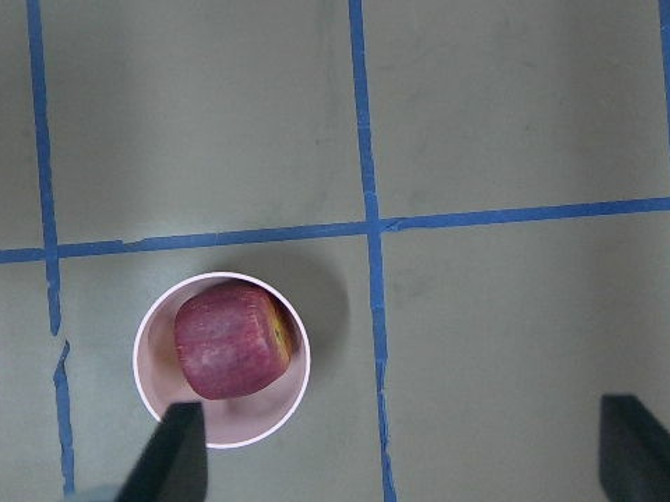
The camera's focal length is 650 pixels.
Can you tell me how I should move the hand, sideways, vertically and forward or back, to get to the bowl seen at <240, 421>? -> left: 92 millimetres; down: 144 millimetres; forward: 285 millimetres
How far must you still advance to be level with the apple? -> 260 millimetres
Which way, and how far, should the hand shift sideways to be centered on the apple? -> left: 93 millimetres
